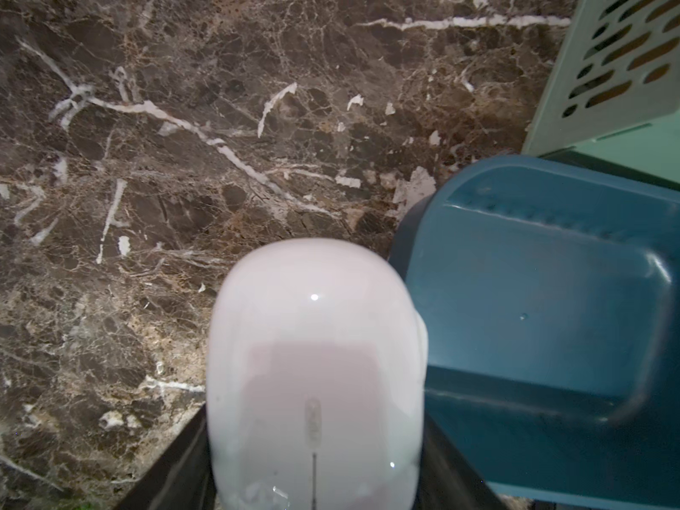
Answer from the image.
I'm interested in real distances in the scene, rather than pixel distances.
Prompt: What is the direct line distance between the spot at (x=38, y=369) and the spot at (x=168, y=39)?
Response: 228 mm

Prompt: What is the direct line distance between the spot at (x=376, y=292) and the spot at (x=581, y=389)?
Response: 255 mm

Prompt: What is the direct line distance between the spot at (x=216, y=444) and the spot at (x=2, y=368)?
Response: 226 mm

